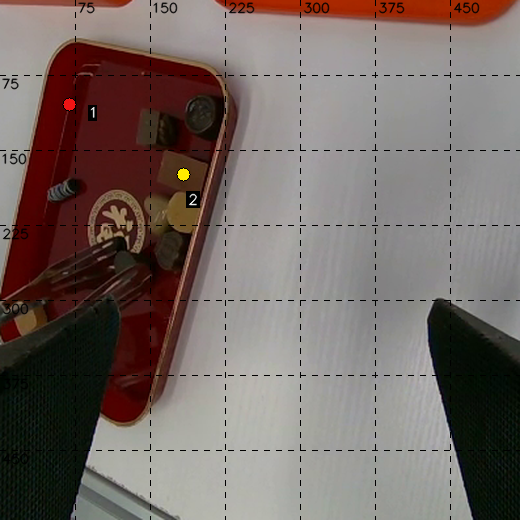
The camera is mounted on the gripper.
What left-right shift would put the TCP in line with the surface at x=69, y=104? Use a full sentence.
The horizontal offset in the image from the tool tip to the surface at x=69, y=104 is 15.5 cm left.

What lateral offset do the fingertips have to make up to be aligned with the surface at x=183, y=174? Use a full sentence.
The arm's lateral step to align the jaws with the surface at x=183, y=174 is 5.7 cm left.

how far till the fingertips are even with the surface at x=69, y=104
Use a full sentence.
Moving straight along its axis, the tool tip reaches the level of the surface at x=69, y=104 after 24.2 cm.

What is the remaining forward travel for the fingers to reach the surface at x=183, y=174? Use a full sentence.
The approach-axis offset between the TCP and the surface at x=183, y=174 is 15.2 cm.

